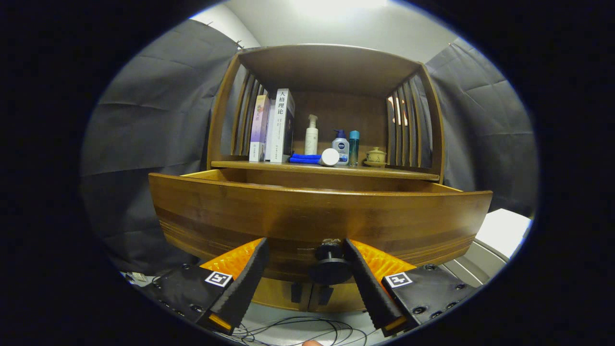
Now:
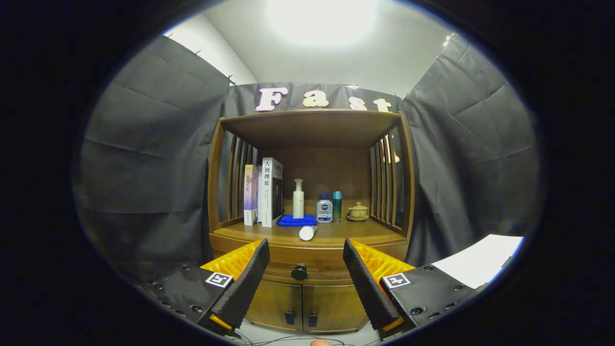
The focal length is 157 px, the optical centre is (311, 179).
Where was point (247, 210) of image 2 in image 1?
[254, 143]
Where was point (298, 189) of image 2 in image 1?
[312, 126]
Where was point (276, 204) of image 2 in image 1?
[288, 141]
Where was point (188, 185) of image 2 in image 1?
[188, 136]
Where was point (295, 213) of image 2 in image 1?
[308, 151]
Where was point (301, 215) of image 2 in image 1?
[314, 153]
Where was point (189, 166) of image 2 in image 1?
[190, 118]
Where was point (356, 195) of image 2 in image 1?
[372, 143]
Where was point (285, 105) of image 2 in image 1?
hidden
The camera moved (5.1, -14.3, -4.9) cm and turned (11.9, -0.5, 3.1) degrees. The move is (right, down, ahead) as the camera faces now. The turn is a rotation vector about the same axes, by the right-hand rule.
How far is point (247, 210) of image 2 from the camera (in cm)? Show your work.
In image 1: (254, 143)
Lens distortion: too large to triangulate
Estimated depth ≈ 49.9 cm
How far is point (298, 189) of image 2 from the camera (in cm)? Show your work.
In image 1: (312, 126)
Lens distortion: too large to triangulate
Estimated depth ≈ 61.9 cm
